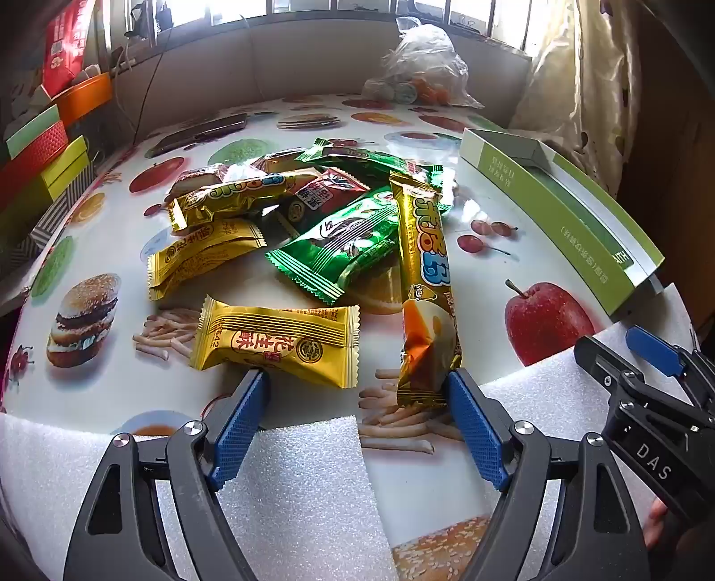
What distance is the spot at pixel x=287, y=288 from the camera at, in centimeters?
Approximately 15.1 cm
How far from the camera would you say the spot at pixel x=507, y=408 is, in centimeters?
Approximately 10.9 cm
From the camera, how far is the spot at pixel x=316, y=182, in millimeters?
Approximately 178 mm
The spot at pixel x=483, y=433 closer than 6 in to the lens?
Yes
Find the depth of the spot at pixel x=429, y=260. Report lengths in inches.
Approximately 4.9 in
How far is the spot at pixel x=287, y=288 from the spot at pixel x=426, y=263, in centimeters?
Approximately 7.7 cm
